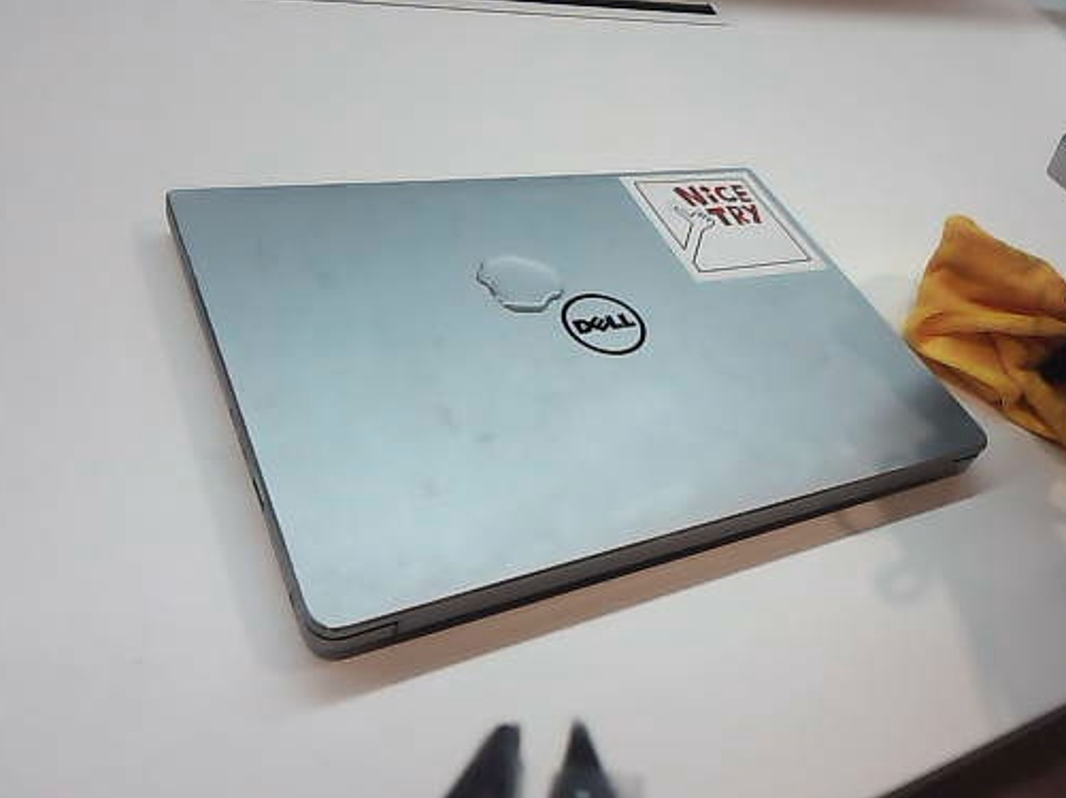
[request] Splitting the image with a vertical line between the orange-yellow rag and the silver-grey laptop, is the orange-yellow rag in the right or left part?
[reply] right
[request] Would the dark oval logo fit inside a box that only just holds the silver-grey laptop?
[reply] yes
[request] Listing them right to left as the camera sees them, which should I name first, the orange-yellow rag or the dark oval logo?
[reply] the orange-yellow rag
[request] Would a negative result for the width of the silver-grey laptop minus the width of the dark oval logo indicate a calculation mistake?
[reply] yes
